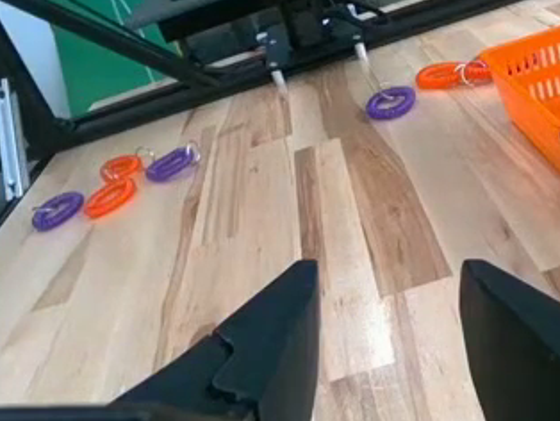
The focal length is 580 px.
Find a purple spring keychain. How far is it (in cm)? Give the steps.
Pixel: (61, 207)
Edge pixels: (33, 225), (83, 195)
Size in pixels = √((83 - 33)² + (225 - 195)²) = 58 px
Actual size ≈ 5.3 cm
Depth = focal length · actual size / size in pixels = 580 · 5.3 / 58 = 53.0 cm
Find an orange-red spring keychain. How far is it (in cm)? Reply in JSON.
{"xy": [443, 75], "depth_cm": 56.2}
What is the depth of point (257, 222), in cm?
44.1
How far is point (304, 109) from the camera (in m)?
0.607
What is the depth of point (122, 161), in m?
0.628
